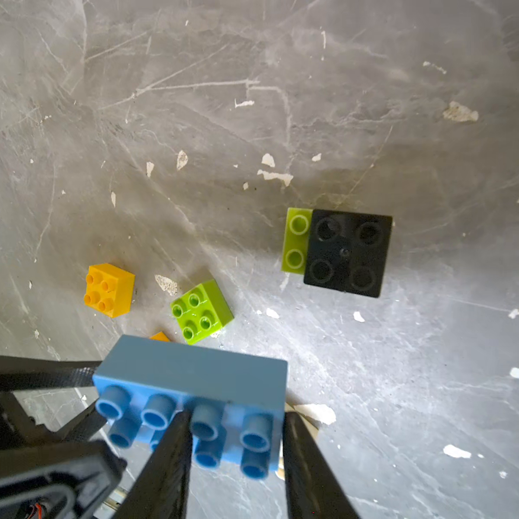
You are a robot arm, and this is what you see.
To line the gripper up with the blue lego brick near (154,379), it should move 2.6 cm left and 1.2 cm up.
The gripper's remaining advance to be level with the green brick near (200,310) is 10.1 cm.
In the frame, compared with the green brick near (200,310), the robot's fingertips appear lower.
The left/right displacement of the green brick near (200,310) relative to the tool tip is 2.2 cm left.
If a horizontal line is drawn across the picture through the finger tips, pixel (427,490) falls below it.
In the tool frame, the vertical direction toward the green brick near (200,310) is down.
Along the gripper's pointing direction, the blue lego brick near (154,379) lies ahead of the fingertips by 0.7 cm.
